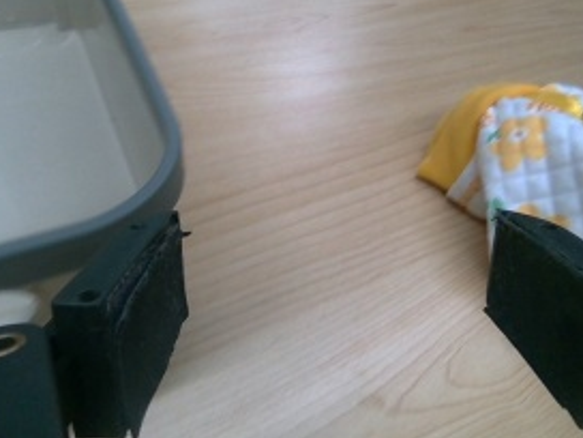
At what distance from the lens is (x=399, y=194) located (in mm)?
268

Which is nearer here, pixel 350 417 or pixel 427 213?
pixel 350 417

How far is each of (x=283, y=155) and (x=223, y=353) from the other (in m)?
0.12

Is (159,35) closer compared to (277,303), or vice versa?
(277,303)

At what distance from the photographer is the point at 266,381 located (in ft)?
0.63

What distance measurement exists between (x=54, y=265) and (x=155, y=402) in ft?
0.28

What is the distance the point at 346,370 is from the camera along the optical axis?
20.0cm

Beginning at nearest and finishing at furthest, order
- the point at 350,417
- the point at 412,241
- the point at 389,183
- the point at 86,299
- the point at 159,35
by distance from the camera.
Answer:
1. the point at 86,299
2. the point at 350,417
3. the point at 412,241
4. the point at 389,183
5. the point at 159,35

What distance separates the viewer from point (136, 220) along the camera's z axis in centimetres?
11.4

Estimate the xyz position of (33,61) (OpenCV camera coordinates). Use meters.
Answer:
(-0.166, -0.102, 0.296)

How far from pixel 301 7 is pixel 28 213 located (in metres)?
0.27

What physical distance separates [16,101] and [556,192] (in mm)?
296

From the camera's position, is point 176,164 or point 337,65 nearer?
point 176,164

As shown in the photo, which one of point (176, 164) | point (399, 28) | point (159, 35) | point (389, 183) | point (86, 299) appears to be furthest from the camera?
point (399, 28)

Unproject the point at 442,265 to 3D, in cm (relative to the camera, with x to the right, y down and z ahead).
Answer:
(7.8, 2.4, 24.1)

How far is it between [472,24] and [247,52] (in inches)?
8.26

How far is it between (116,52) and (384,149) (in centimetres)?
16.5

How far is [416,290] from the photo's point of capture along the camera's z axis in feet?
0.75

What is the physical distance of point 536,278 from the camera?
8.5 cm

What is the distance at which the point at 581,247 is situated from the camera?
0.08 m

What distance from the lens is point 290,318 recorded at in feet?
0.69

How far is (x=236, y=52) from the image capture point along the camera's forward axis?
0.33m

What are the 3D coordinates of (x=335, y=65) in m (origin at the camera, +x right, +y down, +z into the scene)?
(0.032, -0.112, 0.340)
